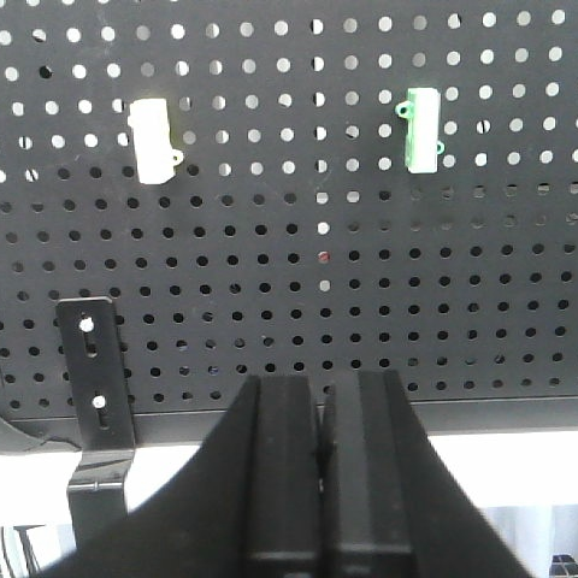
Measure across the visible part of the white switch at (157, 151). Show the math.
Real size ≈ 3.8 cm
Opposite edges: (147, 99), (163, 181)
Size in pixels = √((163 - 147)² + (181 - 99)²) = 84 px
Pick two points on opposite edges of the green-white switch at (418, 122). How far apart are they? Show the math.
Real size ≈ 4.0 cm
Opposite edges: (416, 88), (422, 173)
Size in pixels = √((422 - 416)² + (173 - 88)²) = 85 px
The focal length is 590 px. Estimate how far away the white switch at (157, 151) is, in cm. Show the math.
Distance from the camera = focal length · real size / size in pixels = 590 · 3.8 / 84 = 26.7 cm
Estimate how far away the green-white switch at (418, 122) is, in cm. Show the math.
Distance from the camera = focal length · real size / size in pixels = 590 · 4.0 / 85 = 27.8 cm
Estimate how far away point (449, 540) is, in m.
0.068
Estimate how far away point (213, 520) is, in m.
0.069
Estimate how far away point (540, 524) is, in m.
1.224
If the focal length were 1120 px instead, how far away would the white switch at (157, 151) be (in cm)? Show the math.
Distance from the camera = focal length · real size / size in pixels = 1120 · 3.8 / 84 = 50.7 cm
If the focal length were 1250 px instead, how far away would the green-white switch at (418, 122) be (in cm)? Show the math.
Distance from the camera = focal length · real size / size in pixels = 1250 · 4.0 / 85 = 58.8 cm
